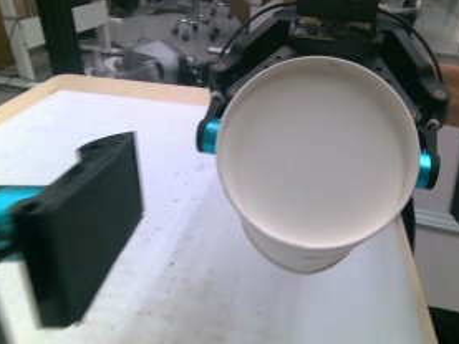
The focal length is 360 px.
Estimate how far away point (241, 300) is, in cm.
27.5
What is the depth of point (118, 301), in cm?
26.5
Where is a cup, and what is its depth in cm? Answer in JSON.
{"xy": [318, 141], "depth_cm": 12.9}
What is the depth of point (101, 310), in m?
0.258
